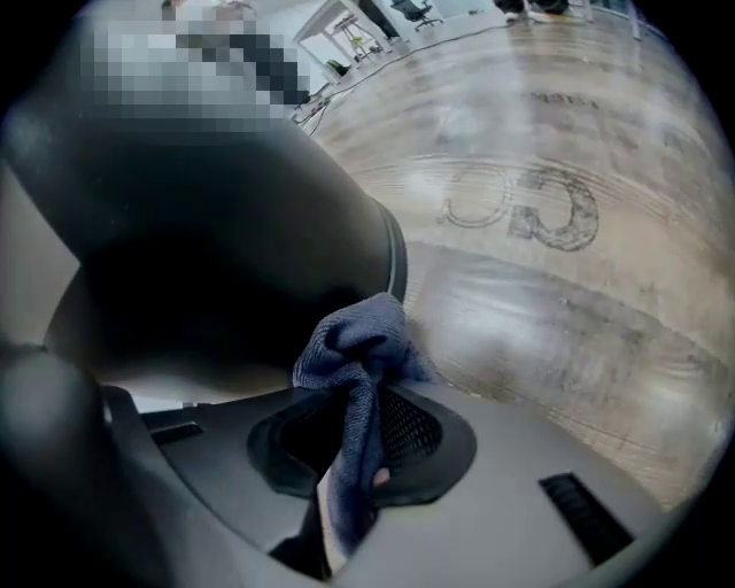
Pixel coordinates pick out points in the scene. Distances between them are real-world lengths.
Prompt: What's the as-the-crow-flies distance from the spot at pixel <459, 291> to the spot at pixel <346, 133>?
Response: Approx. 40.3 centimetres.

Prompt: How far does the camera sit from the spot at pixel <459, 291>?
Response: Approx. 9.7 centimetres.

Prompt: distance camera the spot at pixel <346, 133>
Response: Approx. 29.3 centimetres.

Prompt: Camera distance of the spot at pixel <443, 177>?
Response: Approx. 12.3 centimetres.

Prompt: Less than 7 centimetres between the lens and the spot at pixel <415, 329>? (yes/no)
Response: No.

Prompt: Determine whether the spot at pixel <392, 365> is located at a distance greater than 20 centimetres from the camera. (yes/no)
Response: No.

